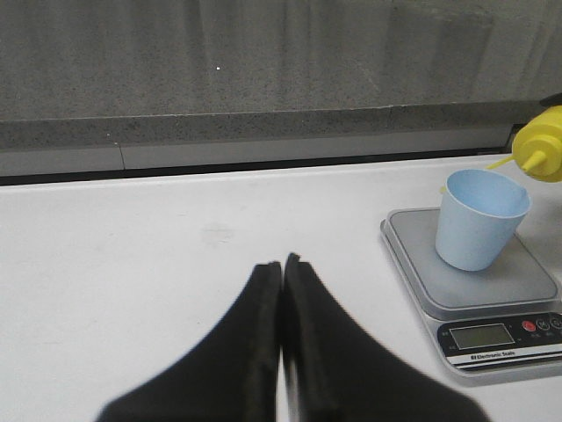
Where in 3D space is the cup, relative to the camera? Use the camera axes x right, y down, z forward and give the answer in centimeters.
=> (20.5, 1.3, 43.7)
